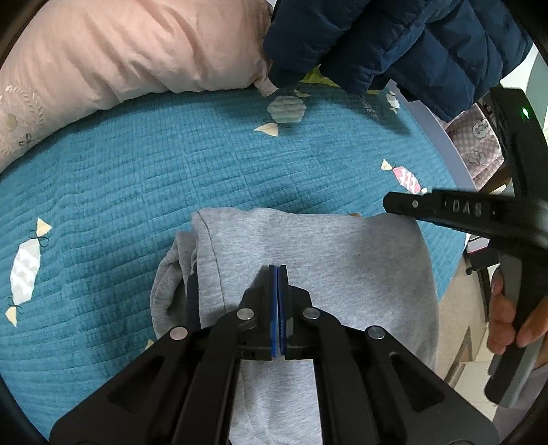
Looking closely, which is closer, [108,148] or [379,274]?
[379,274]

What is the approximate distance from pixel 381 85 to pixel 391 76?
0.143 metres

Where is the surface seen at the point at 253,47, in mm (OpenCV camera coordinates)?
(-26, -221, 199)

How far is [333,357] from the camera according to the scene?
51mm

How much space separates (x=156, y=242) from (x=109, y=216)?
0.218 ft

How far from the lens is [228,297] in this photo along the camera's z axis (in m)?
0.089

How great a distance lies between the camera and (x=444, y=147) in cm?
50.8

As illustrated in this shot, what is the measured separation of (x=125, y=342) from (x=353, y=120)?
1.763 feet

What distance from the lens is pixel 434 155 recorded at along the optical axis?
51.3 centimetres

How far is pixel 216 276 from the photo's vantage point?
0.296 ft

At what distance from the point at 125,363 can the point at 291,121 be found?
1.329 ft

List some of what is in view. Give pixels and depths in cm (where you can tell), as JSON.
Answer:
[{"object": "teal quilted bedcover", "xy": [136, 178], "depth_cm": 20.3}, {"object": "navy padded jacket", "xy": [393, 41]}, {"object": "pink pillow", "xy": [113, 58]}]

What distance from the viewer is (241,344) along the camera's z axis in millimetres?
62

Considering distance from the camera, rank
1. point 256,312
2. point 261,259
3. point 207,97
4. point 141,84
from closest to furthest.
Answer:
point 256,312 → point 261,259 → point 141,84 → point 207,97

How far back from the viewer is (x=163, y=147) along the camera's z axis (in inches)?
8.98

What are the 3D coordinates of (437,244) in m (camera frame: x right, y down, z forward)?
(0.370, 0.053, 0.366)

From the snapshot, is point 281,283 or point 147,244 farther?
point 147,244

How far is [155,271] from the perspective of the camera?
0.181 metres
